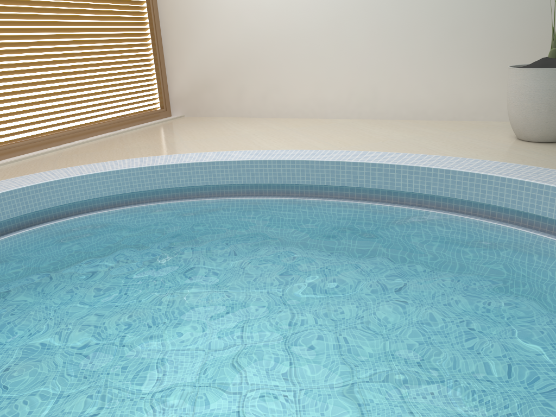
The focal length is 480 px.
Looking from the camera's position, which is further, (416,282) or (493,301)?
(416,282)

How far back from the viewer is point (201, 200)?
160 inches

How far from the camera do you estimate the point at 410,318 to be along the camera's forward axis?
7.24ft

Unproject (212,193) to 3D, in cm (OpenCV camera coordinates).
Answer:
(-56, -13, 414)

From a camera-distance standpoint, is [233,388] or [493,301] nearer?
[233,388]

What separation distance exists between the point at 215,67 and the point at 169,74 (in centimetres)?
79

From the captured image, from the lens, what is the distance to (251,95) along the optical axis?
6525mm

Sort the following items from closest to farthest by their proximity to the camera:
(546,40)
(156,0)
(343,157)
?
(343,157) → (546,40) → (156,0)

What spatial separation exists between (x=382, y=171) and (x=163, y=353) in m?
2.19

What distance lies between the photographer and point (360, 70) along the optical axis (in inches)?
228

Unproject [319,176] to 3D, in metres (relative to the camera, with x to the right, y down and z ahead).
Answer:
(0.33, -0.26, 3.82)

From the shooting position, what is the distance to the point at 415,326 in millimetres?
2148

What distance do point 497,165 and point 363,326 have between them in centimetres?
182

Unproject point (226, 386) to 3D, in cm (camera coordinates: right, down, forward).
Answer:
(-20, 68, 184)

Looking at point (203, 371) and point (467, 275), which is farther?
point (467, 275)

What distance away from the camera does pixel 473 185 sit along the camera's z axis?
3.25 m

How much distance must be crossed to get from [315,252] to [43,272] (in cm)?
165

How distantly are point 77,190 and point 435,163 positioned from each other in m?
2.73

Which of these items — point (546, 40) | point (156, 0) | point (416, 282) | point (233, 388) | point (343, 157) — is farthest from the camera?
point (156, 0)

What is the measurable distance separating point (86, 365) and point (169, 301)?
56 centimetres

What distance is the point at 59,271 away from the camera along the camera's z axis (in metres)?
2.89

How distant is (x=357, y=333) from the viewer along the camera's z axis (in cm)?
212

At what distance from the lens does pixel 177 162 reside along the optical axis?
13.0 feet
